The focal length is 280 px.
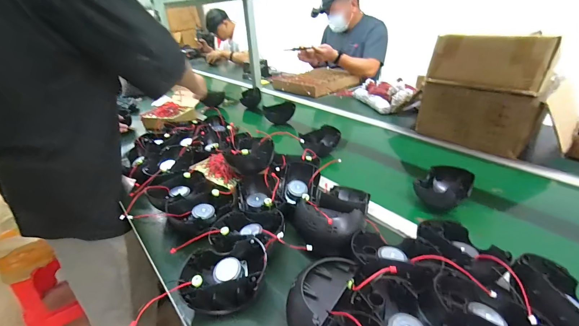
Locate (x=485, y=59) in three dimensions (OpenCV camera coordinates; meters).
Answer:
(0.527, -0.278, 0.747)

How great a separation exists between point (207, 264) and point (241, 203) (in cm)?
15.0

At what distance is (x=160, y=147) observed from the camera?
0.785m

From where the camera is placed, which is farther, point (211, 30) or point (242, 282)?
point (211, 30)

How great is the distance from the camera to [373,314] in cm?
35.2

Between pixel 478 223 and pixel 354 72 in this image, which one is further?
pixel 354 72

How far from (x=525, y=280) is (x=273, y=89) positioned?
140.7 centimetres

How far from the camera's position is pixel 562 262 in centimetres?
67.6

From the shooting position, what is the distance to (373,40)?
1.559 meters

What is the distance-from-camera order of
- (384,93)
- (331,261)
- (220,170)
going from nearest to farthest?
(331,261) → (220,170) → (384,93)

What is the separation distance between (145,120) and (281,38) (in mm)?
1174

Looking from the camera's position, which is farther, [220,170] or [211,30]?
[211,30]

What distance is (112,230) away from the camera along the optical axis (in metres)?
0.672

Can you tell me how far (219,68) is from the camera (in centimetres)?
244.9

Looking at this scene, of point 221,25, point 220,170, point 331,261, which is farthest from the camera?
point 221,25

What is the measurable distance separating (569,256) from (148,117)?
1.318 meters

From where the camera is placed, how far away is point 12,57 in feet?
1.878

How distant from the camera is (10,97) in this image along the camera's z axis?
593 mm

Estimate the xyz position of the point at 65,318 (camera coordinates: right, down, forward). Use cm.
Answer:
(-90.0, 62.4, 111.9)

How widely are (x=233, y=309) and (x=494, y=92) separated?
0.832m

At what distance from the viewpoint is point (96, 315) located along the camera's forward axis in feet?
2.679

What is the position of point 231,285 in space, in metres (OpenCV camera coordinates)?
(-0.085, 0.179, 0.408)

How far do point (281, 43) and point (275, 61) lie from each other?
13.3 cm
